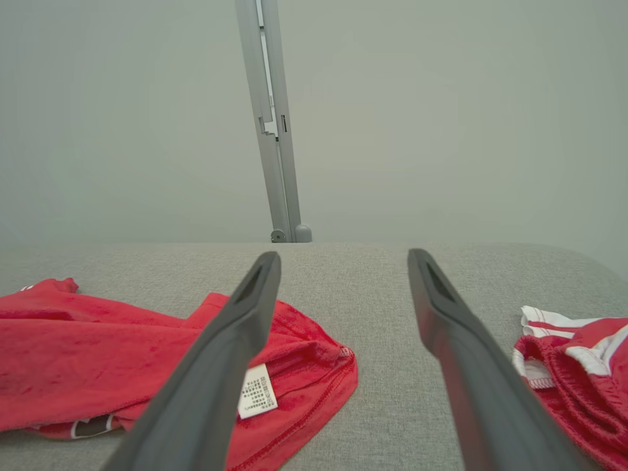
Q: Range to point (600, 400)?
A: About 7.3 in.
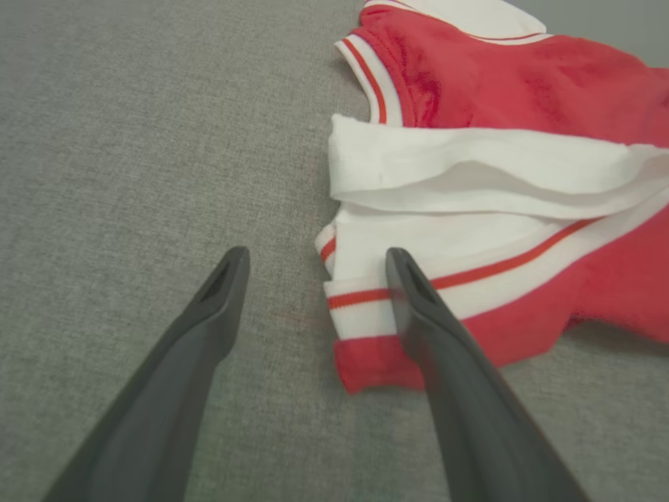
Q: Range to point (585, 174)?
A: About 5.0 in.
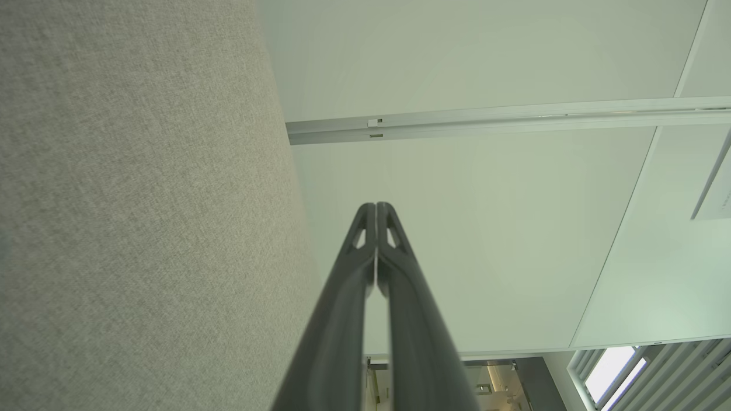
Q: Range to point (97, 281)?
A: About 5.3 in.
